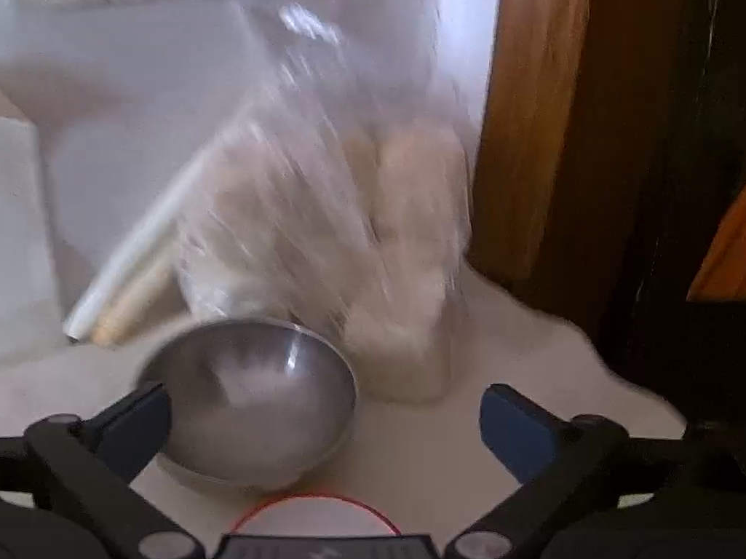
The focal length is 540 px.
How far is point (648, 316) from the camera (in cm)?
61.3
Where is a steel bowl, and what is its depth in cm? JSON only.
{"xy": [264, 396], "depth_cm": 31.3}
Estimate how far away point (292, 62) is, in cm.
28.7
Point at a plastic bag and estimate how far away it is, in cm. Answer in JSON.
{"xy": [328, 212], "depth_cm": 29.8}
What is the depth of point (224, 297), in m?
0.344
